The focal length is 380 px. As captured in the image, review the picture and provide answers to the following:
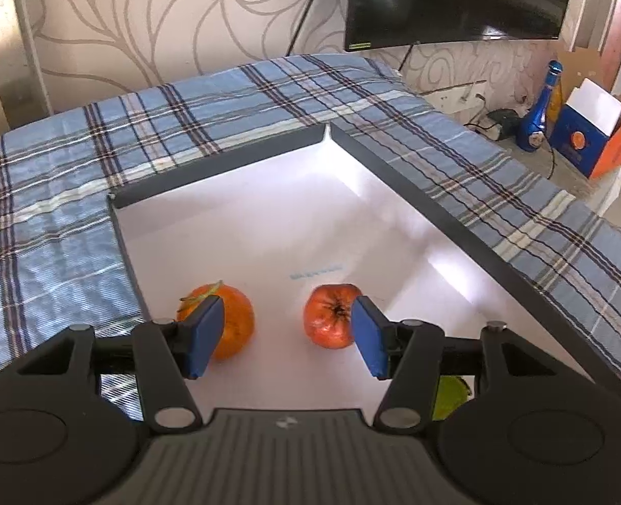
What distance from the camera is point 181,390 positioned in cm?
7.1

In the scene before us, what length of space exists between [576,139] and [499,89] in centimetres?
32.2

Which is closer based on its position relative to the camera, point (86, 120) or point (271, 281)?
point (271, 281)

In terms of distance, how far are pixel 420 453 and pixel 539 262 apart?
0.244 metres

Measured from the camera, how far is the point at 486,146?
0.352 metres

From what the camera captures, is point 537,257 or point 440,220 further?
point 537,257

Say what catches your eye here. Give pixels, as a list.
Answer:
- green stem [214,290]

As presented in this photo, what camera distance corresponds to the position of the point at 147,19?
1.328 ft

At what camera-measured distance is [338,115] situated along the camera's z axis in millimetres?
364

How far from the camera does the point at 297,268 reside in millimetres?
232

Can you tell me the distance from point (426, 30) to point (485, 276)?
0.579 metres

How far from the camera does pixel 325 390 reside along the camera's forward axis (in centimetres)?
18.2

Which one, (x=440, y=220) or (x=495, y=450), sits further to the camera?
(x=440, y=220)

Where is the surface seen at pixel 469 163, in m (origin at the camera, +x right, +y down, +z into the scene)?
(0.151, -0.081, 0.331)

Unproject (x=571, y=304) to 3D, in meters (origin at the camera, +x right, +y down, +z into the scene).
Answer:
(0.182, 0.040, 0.219)

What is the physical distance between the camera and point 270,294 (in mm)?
218

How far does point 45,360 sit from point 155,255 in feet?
0.526

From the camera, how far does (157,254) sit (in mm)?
228
